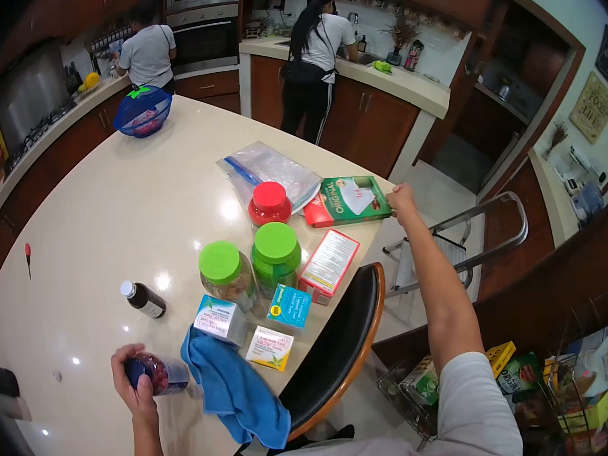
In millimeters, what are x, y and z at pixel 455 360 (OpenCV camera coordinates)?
(177, 157, 204)

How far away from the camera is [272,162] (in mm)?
621

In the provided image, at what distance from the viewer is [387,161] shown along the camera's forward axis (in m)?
1.770

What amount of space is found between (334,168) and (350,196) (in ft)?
0.354

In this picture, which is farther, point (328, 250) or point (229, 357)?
point (328, 250)

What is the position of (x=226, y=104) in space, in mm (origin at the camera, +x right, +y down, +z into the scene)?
(-773, -1206, 2005)

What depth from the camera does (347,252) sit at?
43.0 centimetres

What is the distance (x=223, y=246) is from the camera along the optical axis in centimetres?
31.1

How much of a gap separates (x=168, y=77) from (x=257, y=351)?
75.31 inches

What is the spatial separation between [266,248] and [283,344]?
128mm

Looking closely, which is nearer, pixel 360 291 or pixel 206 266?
pixel 206 266

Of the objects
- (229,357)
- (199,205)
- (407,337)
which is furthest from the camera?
(407,337)

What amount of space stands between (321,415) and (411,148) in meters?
1.797

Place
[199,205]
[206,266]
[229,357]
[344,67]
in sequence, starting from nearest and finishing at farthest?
[206,266], [229,357], [199,205], [344,67]

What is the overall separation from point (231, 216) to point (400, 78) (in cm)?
174.7

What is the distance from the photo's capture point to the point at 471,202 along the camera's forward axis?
1973 millimetres

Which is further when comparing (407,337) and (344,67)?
(344,67)

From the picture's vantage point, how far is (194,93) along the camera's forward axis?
1.820 m

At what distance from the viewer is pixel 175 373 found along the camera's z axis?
283mm

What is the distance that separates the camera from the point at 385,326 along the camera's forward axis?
4.408 feet

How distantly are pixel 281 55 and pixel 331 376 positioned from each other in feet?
5.554

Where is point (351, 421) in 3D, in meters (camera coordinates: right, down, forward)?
(0.249, 1.092, 0.984)

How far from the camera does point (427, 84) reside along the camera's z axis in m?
1.547
